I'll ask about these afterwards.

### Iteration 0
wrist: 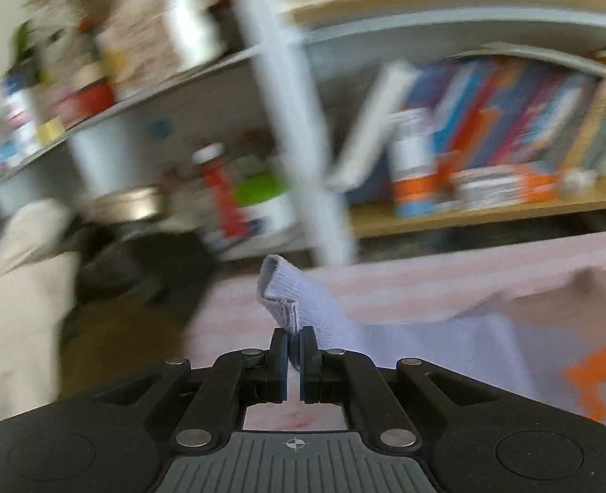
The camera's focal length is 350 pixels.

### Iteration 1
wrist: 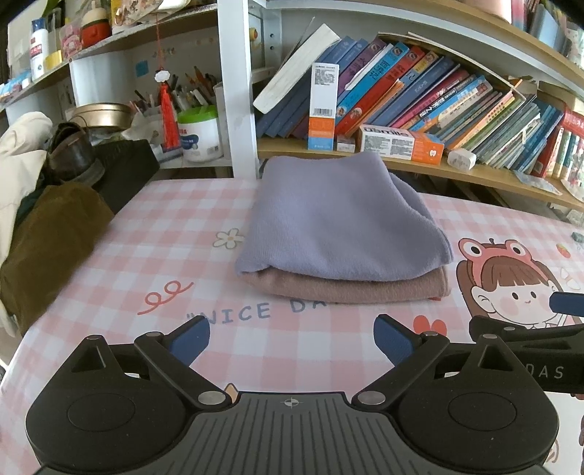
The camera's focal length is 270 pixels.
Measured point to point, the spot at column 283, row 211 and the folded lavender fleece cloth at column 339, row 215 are 2 inches apart.
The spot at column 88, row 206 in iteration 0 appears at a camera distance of 18 inches.
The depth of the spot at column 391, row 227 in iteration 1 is 9 inches.
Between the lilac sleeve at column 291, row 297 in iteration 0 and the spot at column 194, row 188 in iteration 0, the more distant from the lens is the spot at column 194, row 188 in iteration 0.
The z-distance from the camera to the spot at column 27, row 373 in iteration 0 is 12 inches.
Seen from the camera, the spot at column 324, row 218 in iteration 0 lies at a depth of 18 inches.
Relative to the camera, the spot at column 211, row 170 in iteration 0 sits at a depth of 18 inches.
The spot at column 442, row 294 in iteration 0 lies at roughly 14 inches from the camera.
